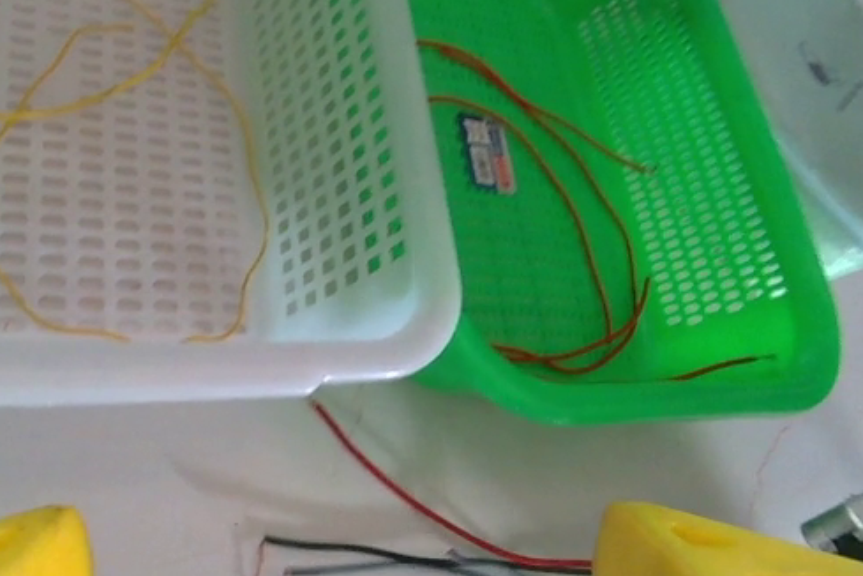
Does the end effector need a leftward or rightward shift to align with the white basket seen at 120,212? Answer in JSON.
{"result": "left"}
